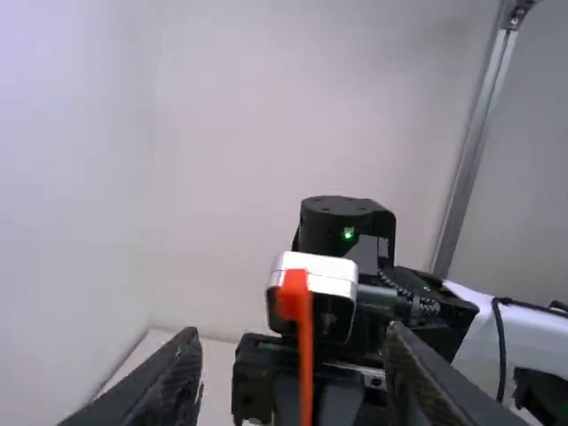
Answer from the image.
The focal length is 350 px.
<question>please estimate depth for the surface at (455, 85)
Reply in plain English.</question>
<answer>The distance between the lens and the surface at (455, 85) is 80.9 centimetres.</answer>
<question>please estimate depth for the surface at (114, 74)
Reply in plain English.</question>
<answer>The distance between the lens and the surface at (114, 74) is 69.4 centimetres.</answer>
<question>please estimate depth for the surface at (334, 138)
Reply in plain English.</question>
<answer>The distance between the lens and the surface at (334, 138) is 86.3 centimetres.</answer>
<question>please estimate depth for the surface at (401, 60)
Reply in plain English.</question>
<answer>The distance between the lens and the surface at (401, 60) is 80.3 centimetres.</answer>
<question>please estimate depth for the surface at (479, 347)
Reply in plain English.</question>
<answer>The distance between the lens and the surface at (479, 347) is 30.1 centimetres.</answer>
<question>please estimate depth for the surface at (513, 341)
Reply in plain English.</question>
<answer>The distance between the lens and the surface at (513, 341) is 31.3 centimetres.</answer>
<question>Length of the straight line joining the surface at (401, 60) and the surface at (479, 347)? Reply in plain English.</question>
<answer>The surface at (401, 60) and the surface at (479, 347) sit about 70.0 centimetres from each other.</answer>
